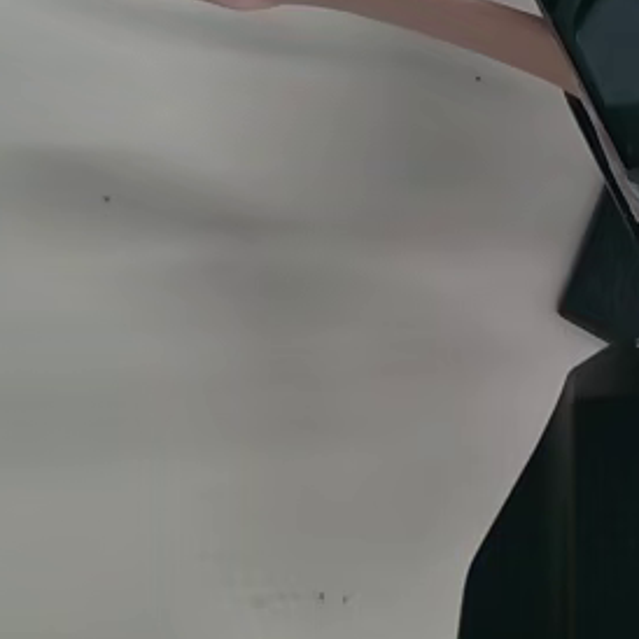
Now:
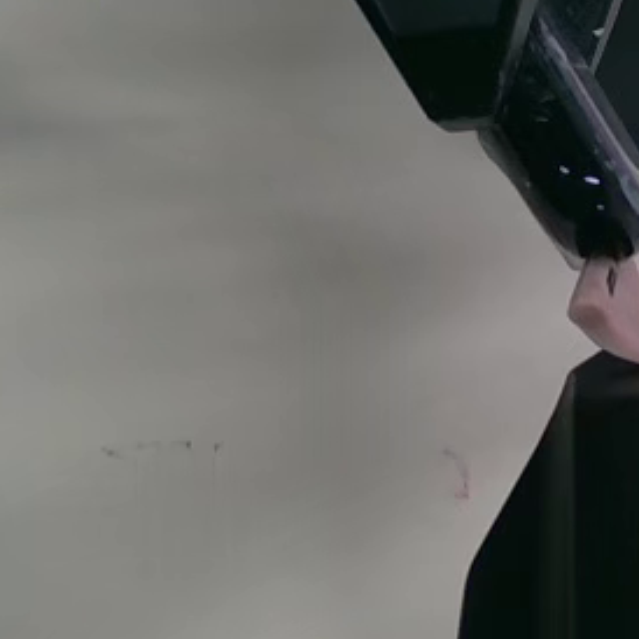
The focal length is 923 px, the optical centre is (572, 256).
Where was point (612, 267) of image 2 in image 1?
moved
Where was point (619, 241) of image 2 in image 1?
moved
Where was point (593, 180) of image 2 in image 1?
moved
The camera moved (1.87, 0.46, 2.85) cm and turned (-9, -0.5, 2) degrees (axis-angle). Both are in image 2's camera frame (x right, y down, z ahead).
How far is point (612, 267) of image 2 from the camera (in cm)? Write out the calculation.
In image 1: it moved, so can't triangulate
Depth ≈ 8.5 cm
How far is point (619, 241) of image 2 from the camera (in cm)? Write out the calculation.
In image 1: it moved, so can't triangulate
Depth ≈ 8.5 cm
